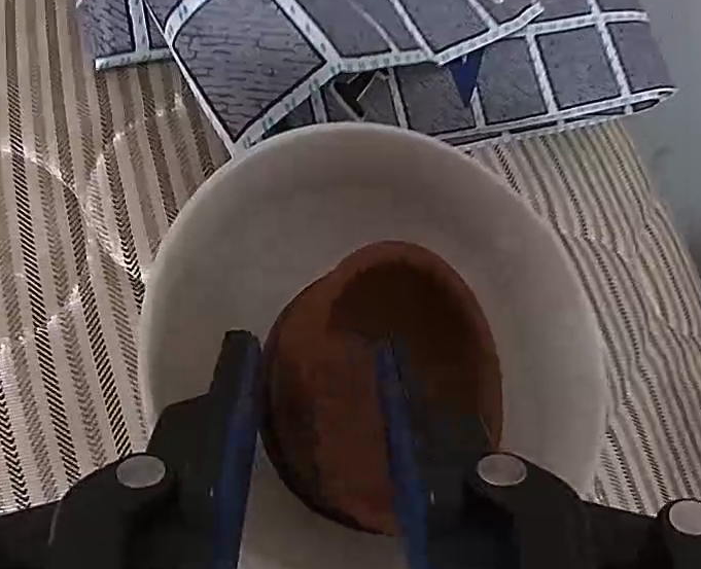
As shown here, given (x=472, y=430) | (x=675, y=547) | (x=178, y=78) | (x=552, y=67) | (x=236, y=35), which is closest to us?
(x=675, y=547)

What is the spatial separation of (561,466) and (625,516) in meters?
0.077

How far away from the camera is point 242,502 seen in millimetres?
87

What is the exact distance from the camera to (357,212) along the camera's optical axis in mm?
172

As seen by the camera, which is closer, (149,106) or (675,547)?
(675,547)

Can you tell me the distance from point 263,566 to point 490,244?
0.108 meters

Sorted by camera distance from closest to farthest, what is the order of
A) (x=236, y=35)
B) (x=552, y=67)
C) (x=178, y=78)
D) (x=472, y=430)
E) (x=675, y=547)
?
(x=675, y=547), (x=472, y=430), (x=236, y=35), (x=178, y=78), (x=552, y=67)

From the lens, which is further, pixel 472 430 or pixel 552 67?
pixel 552 67

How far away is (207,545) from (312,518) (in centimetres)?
6.8

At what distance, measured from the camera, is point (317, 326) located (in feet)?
0.466

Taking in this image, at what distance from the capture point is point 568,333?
0.169m

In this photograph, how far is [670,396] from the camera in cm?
25.4

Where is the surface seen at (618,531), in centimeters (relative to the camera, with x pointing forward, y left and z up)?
(7.8, -3.7, -3.5)

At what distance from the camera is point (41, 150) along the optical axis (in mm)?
181

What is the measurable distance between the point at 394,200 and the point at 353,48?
0.044 m

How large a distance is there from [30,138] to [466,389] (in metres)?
0.152

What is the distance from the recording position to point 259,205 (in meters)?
0.151

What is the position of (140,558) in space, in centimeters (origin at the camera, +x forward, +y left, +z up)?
(7.0, 2.5, -3.5)

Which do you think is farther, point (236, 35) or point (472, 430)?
point (236, 35)

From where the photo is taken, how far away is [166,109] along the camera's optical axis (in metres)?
0.206

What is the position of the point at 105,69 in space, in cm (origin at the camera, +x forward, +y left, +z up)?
(20.0, 8.6, 7.4)

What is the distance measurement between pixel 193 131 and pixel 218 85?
4.7 cm

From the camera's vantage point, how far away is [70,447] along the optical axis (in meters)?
0.157
